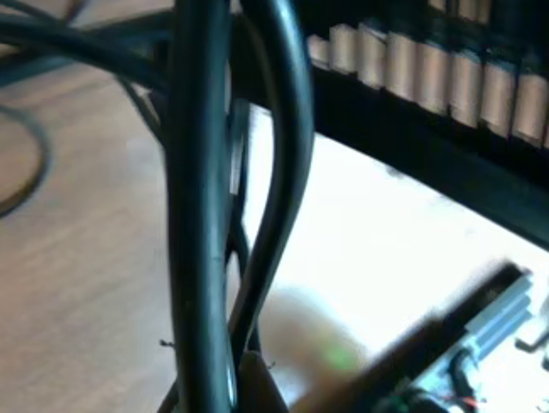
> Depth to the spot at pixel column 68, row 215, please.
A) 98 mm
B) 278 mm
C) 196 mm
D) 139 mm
B) 278 mm
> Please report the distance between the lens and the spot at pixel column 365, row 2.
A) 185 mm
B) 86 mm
B) 86 mm
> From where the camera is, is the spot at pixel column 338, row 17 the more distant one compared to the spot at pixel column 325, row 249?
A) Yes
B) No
B) No
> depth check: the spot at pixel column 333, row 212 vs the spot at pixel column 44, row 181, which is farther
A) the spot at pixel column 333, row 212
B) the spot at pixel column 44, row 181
A) the spot at pixel column 333, row 212
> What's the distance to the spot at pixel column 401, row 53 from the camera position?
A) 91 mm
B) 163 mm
A) 91 mm
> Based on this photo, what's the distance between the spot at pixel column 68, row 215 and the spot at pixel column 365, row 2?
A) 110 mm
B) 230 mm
B) 230 mm
